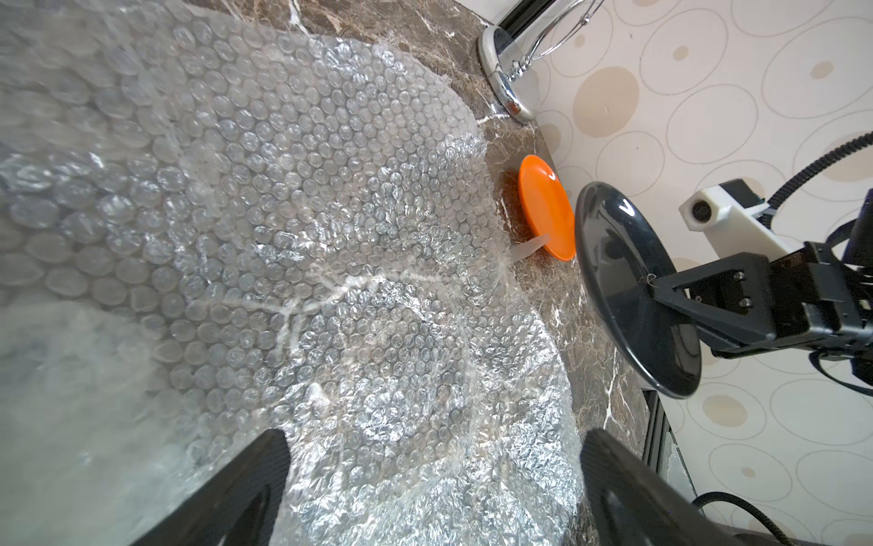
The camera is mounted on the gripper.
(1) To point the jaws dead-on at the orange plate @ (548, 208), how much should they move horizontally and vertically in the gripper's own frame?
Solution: 17.0 cm to the right; 3.6 cm down
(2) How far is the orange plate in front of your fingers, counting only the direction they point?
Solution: around 37.7 cm
